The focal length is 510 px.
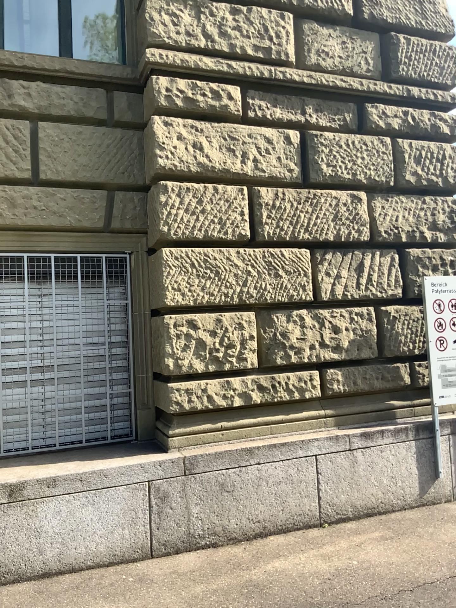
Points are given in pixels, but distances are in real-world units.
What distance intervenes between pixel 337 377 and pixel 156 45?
3.01 meters

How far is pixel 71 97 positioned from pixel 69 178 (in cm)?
65

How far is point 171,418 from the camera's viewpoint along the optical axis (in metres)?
3.77

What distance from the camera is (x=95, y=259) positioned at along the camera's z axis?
414 cm

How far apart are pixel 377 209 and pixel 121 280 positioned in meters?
2.33

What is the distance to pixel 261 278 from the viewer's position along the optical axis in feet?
13.2

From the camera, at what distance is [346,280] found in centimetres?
431

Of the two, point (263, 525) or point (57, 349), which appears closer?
point (263, 525)

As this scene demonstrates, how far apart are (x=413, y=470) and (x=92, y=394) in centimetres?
272

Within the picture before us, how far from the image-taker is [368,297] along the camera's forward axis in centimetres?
437

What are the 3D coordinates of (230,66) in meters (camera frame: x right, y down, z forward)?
(0.03, -1.87, 4.11)

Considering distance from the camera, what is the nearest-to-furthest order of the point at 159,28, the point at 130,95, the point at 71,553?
the point at 71,553 → the point at 159,28 → the point at 130,95

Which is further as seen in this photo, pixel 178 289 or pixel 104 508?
pixel 178 289

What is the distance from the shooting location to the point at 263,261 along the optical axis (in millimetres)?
4039

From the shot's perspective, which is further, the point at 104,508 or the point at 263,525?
the point at 263,525

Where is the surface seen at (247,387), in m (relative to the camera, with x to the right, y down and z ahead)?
(0.15, 0.69, 3.89)

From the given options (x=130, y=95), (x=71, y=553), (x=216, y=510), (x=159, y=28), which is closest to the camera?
(x=71, y=553)

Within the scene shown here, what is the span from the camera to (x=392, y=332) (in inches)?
175

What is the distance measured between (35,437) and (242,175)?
102 inches

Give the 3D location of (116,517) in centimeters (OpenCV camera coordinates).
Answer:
(-73, 146, 335)

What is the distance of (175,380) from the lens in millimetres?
3738

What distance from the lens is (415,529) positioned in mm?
3730

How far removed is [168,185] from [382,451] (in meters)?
2.73
